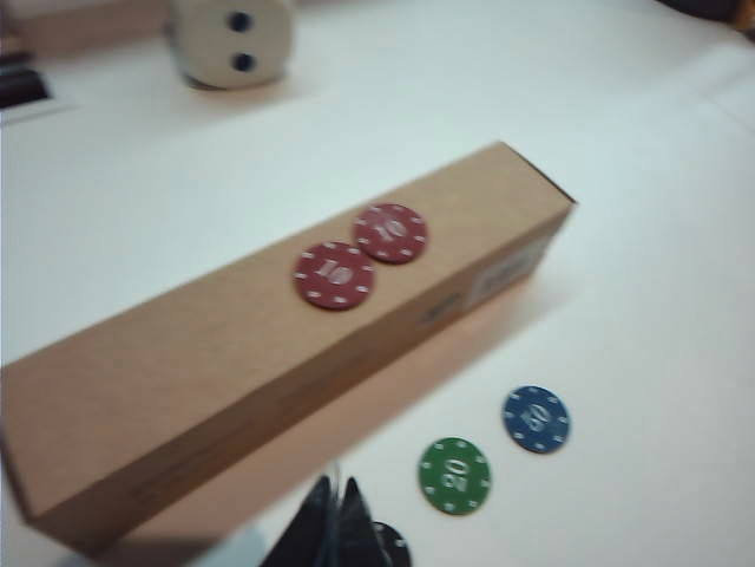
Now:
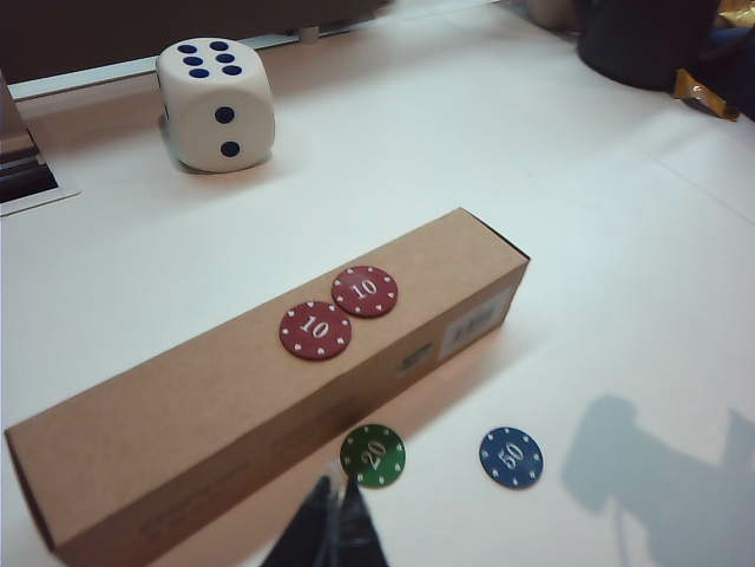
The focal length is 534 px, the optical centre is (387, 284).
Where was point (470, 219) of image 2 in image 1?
[510, 154]
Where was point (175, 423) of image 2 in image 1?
[174, 375]
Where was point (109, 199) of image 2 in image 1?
[102, 111]
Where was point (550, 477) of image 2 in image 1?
[576, 441]
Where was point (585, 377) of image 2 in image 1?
[620, 337]
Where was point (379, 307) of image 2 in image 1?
[406, 252]
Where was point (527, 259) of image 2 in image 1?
[573, 203]
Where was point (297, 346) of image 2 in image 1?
[313, 293]
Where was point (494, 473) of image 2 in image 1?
[518, 435]
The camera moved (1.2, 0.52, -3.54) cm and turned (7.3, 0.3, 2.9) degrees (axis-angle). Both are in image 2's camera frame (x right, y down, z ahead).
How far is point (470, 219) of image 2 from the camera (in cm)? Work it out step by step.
In image 1: (510, 154)
Lens distortion: small
Corrected for the turn = (510, 154) rotated by (-7.3, -0.3, -2.9) degrees = (499, 219)
Parallax in x = 499 − 470 = 29 px
Pixels from centre = 499 − 387 = 112 px
Depth = (focal length × move right − pixels from centre × move ahead) / parallax = (534 × 1.2 − 112 × (-3.54)) / 29 = (640.8 − (-396.48)) / 29 = 1037.28 / 29 = 35.8 cm
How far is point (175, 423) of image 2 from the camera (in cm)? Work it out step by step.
In image 1: (174, 375)
Lens distortion: small
Corrected for the turn = (174, 375) rotated by (-7.3, -0.3, -2.9) degrees = (171, 458)
Parallax in y = 458 − 423 = 35 px
Pixels from centre = 458 − 284 = 174 px
Depth = (focal length × move down − pixels from centre × move ahead) / parallax = (534 × 0.52 − 174 × (-3.54)) / 35 = (277.68 − (-615.96)) / 35 = 893.64 / 35 = 25.5 cm
